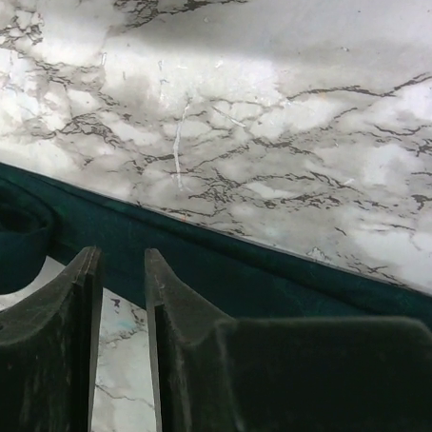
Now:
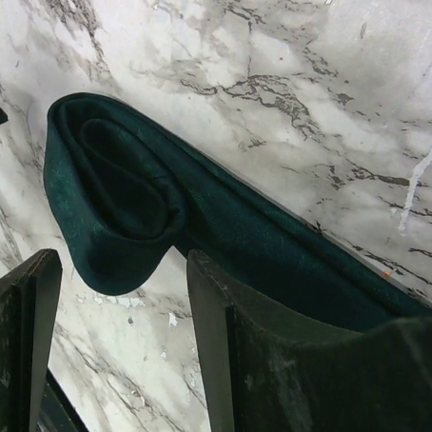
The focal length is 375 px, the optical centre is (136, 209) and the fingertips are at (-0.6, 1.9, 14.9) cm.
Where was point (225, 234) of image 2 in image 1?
[81, 228]
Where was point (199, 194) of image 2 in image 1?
[59, 206]
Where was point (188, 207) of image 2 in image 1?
[54, 217]
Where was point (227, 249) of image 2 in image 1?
[84, 239]
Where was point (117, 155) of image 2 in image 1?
out of view
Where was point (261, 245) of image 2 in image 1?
[104, 227]
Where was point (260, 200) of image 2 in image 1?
[99, 198]
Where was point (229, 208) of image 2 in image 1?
[80, 209]
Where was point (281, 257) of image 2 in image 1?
[117, 229]
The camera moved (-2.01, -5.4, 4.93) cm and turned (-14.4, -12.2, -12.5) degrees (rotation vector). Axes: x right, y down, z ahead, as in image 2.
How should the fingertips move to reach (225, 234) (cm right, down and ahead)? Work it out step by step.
In image 1: (81, 228)
Lens distortion: small
Without the rotation = (81, 228) rotated by (14.4, 12.2, 12.5) degrees = (168, 130)
Disparity in y = 130 - 234 = -104 px
Pixels from centre = 130 - 209 = -79 px
Depth = (focal length × move down - pixels from centre × move ahead) / disparity = (375 × (-5.4) - (-79) × 4.93) / (-104) = (-2025 - (-389.47)) / (-104) = -1635.53 / (-104) = 15.7 cm
Right of the camera = (x - centre x) × depth / focal length = (225 - 136) × 15.7 / 375 = 3.7 cm
Down from the camera = (y - centre y) × depth / focal length = (234 - 209) × 15.7 / 375 = 1.0 cm
Offset = (right, down, depth) - fingertips = (3.7, 1.0, 15.7) - (-0.6, 1.9, 14.9) = (4.3, -0.9, 0.8) cm
Would closing now pinch that exact spot? maybe
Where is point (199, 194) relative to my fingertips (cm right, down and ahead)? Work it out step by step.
In image 1: (59, 206)
Lens distortion: small
Without the rotation = (59, 206) rotated by (14.4, 12.2, 12.5) degrees = (151, 103)
Disparity in y = 103 - 194 = -91 px
Pixels from centre = 103 - 209 = -106 px
Depth = (focal length × move down - pixels from centre × move ahead) / disparity = (375 × (-5.4) - (-106) × 4.93) / (-91) = (-2025 - (-522.58)) / (-91) = -1502.42 / (-91) = 16.5 cm
Right of the camera = (x - centre x) × depth / focal length = (199 - 136) × 16.5 / 375 = 2.8 cm
Down from the camera = (y - centre y) × depth / focal length = (194 - 209) × 16.5 / 375 = -0.7 cm
Offset = (right, down, depth) - fingertips = (2.8, -0.7, 16.5) - (-0.6, 1.9, 14.9) = (3.4, -2.6, 1.6) cm
Would closing now pinch that exact spot? no
